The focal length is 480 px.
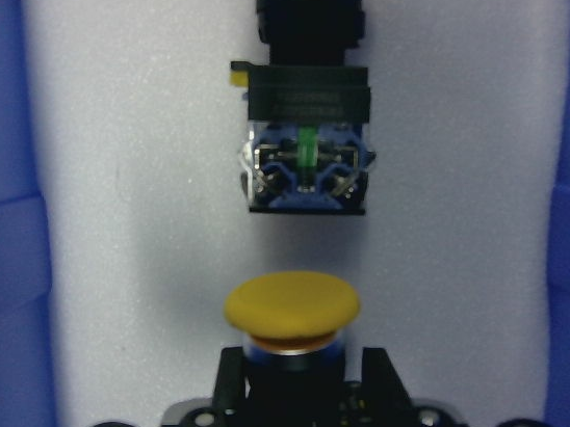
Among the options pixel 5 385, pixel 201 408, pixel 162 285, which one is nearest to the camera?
pixel 201 408

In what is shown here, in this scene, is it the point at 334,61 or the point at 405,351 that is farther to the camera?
the point at 405,351

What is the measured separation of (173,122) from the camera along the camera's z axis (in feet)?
0.520

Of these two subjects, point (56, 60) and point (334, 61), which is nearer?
point (334, 61)

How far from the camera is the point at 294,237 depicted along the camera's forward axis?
16.6 centimetres

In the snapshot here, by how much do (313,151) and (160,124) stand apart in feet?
0.192

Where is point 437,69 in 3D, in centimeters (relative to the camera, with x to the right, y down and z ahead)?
(4.9, -4.7, 15.6)

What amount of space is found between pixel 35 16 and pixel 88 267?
8.5cm

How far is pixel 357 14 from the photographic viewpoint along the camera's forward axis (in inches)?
5.00

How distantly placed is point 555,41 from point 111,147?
148mm

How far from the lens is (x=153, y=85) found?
0.157 m

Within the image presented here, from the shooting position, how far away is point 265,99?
0.412ft

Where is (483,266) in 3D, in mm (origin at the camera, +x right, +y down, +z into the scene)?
(68, 18, 168)

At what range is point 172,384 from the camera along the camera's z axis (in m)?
0.174

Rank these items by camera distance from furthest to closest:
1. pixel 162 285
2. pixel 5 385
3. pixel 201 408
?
1. pixel 162 285
2. pixel 5 385
3. pixel 201 408

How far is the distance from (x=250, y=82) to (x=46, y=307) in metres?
0.106

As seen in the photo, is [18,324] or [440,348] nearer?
[18,324]

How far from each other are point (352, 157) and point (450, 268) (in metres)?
0.064

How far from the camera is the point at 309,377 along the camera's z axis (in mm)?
128

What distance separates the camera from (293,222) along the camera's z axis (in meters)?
0.166

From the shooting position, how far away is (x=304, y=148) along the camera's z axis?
0.424 feet

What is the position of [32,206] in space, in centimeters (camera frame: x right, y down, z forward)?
(-8.2, -0.2, 15.4)

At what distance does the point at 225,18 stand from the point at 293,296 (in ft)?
0.297
